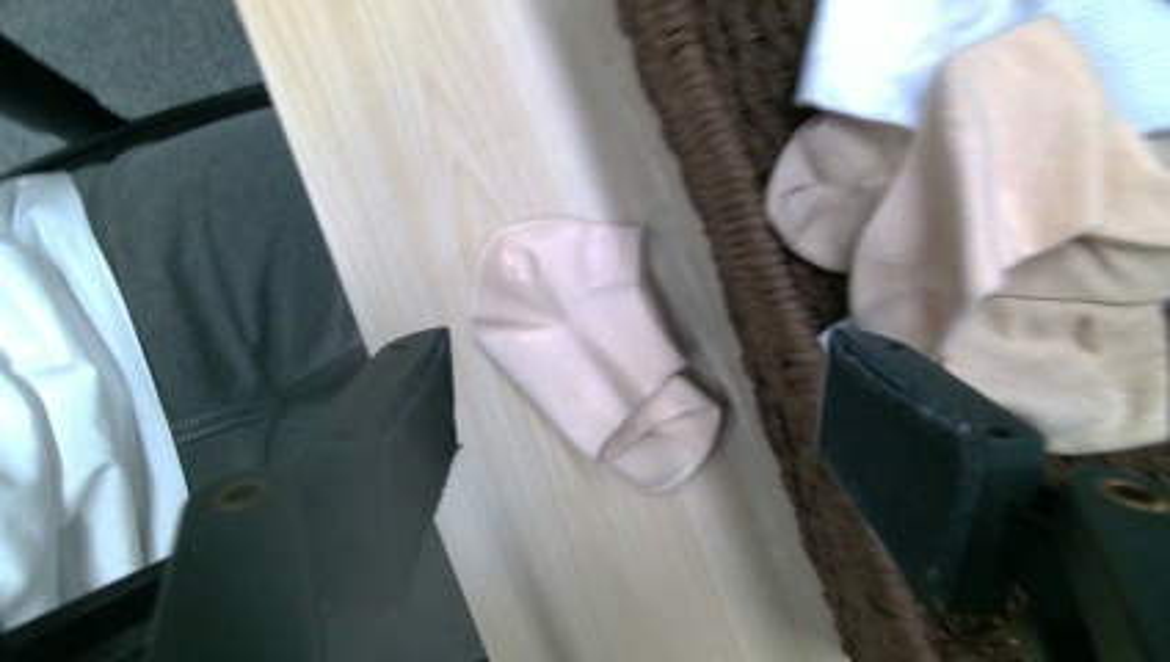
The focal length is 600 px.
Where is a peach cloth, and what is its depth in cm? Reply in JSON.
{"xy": [1005, 255], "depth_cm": 20.4}
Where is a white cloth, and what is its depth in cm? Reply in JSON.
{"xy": [92, 473], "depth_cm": 31.6}
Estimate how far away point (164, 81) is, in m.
0.98
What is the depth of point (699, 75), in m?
0.15
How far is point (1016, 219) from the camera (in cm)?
20.8
